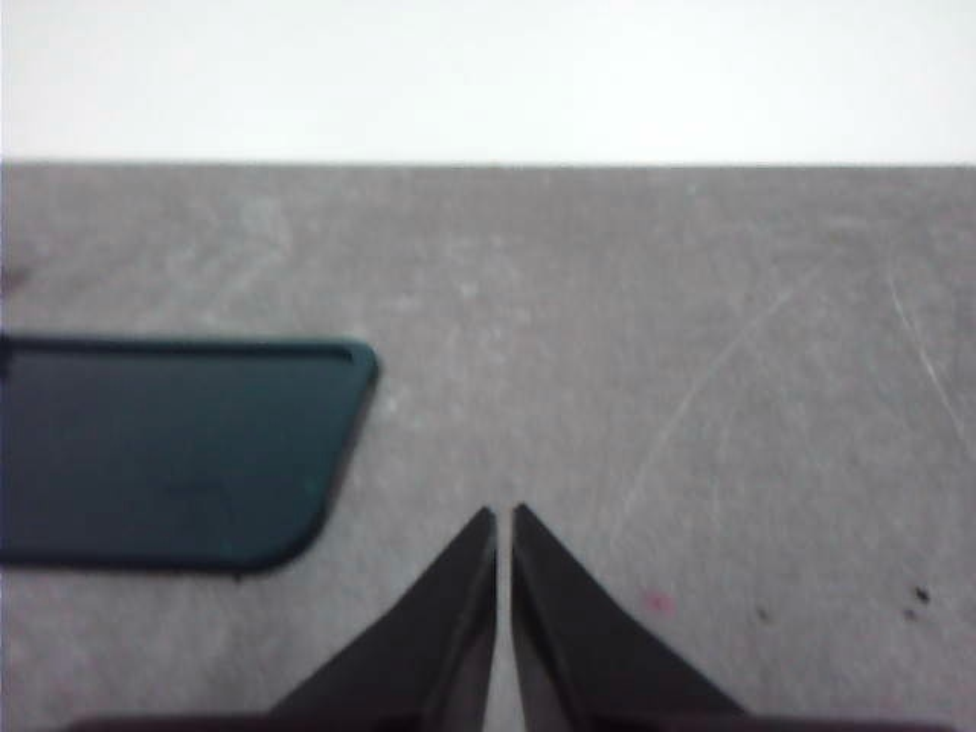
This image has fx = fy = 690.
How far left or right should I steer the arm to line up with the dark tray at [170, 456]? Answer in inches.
To line the gripper up with the dark tray at [170, 456], it needs to move 6.0 inches left.
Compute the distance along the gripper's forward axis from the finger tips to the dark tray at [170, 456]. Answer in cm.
Depth-wise, along the approach, the dark tray at [170, 456] lies in front of the fingers by 17.8 centimeters.
